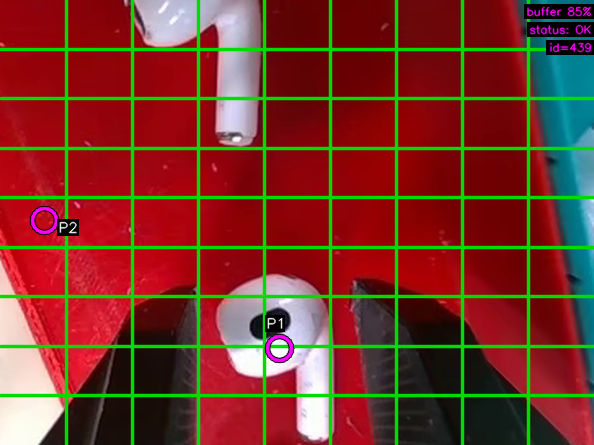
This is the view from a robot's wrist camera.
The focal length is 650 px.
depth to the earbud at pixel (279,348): 0.106m
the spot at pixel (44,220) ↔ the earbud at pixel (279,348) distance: 0.045m
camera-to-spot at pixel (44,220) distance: 0.107m
